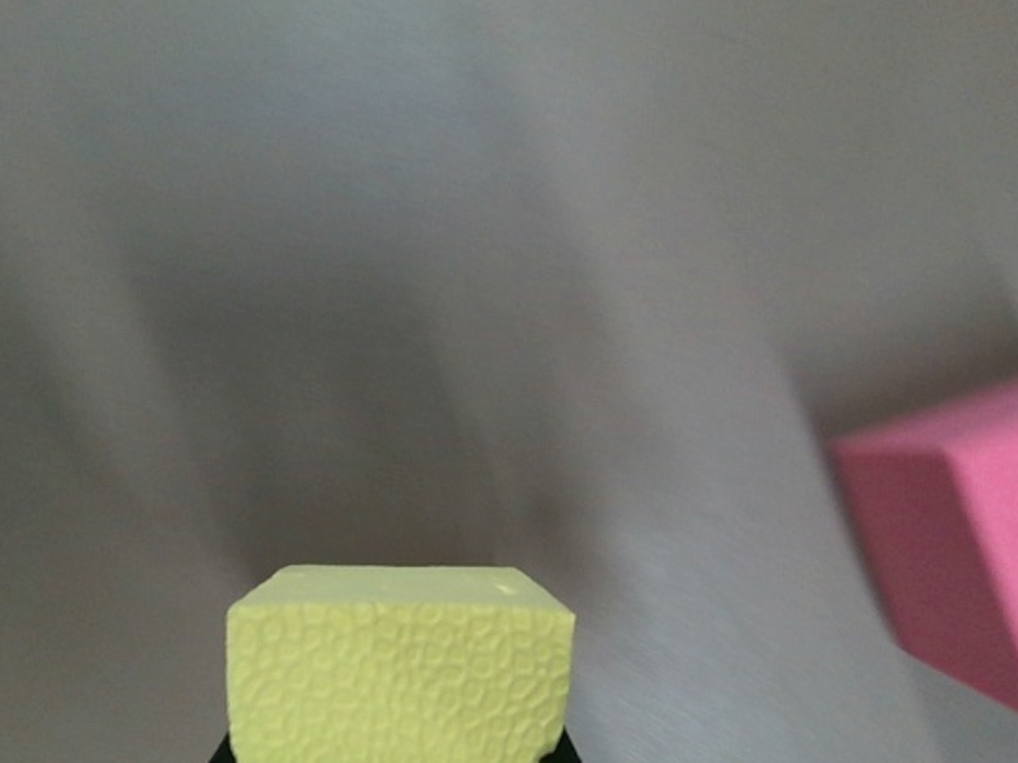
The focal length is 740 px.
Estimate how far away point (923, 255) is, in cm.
19.8
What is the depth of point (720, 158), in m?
0.203
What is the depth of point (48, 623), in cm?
22.1
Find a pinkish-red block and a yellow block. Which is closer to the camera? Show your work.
Pinkish-red block: at (952, 482), depth ≈ 14.6 cm
Yellow block: at (398, 691), depth ≈ 11.9 cm
Depths: 11.9 < 14.6
Answer: yellow block
